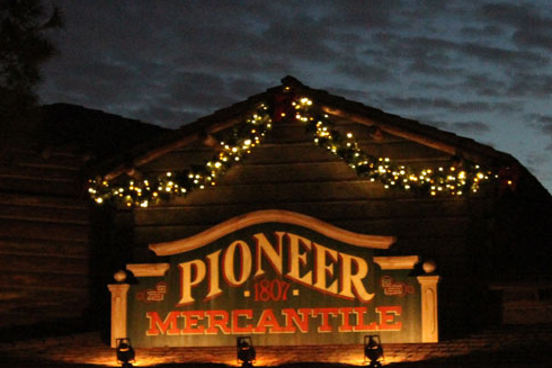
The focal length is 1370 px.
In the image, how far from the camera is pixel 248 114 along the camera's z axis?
68.1ft

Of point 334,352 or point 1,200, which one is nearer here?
point 334,352

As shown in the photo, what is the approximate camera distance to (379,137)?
2032cm

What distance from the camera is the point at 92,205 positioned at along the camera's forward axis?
2299 centimetres

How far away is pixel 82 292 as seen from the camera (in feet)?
74.7

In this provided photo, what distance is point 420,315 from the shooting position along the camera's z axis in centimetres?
1926

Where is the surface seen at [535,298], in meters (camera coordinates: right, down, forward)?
(3.72, 1.65, 19.50)

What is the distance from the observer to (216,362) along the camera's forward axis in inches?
758

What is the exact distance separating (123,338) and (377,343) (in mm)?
4274

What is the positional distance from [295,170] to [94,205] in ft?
13.4

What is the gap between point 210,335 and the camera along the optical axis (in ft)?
66.4

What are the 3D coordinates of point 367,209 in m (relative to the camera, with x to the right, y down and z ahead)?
(1.35, 0.38, 20.20)

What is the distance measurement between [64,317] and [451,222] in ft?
22.5

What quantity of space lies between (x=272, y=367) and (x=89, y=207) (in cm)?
611

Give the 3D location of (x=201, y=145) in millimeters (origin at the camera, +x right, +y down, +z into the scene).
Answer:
(-1144, -584, 21134)

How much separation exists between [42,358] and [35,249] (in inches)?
118

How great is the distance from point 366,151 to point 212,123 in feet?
7.86

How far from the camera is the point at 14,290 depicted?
74.2 feet

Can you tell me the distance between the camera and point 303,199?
2050 cm
